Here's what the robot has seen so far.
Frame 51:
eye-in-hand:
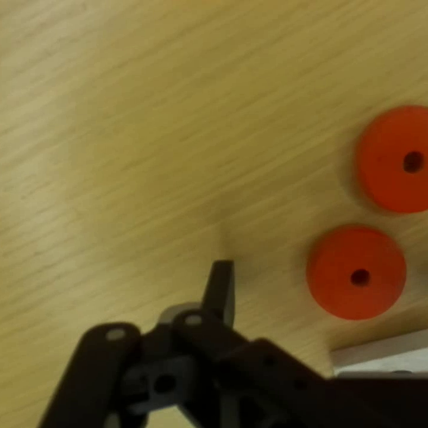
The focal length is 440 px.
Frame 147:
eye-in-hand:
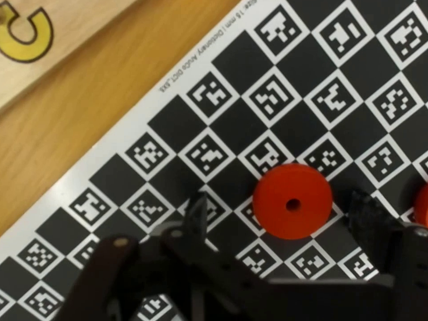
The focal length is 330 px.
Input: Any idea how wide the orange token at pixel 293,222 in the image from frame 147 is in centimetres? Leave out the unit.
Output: 3.7
